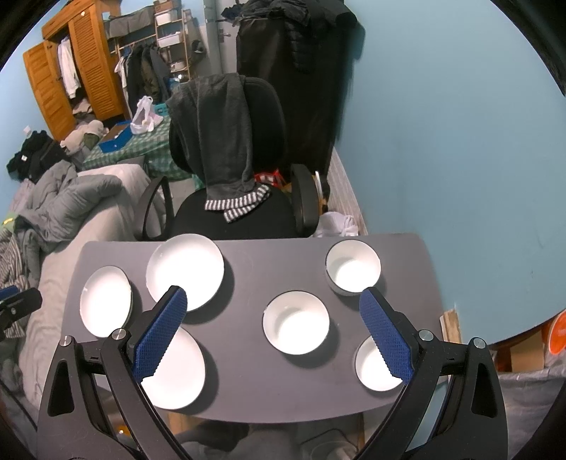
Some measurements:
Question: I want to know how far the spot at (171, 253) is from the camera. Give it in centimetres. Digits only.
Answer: 43

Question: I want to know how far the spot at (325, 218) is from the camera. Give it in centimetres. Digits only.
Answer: 92

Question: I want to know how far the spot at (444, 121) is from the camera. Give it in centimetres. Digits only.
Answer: 32

